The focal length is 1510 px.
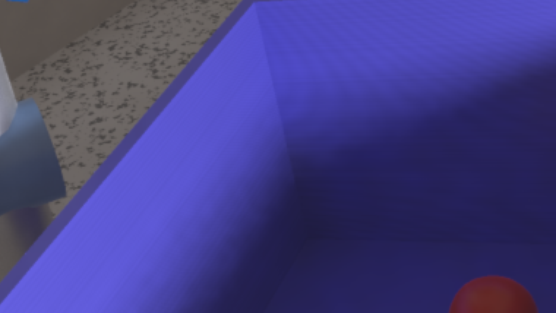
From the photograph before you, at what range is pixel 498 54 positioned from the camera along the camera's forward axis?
1126mm

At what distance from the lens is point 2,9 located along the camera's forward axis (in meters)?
1.692

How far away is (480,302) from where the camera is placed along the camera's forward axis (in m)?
1.036

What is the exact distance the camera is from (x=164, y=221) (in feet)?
3.386

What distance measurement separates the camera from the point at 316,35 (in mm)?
1170

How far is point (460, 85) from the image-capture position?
1149mm

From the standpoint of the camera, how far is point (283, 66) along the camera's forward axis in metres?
1.194

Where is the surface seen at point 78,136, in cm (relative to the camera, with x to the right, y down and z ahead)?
(-20.5, -2.0, 154.9)

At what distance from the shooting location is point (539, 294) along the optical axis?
3.729ft

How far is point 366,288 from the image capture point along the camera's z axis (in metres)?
1.188

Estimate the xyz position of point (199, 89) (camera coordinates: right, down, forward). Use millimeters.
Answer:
(-56, -48, 1084)
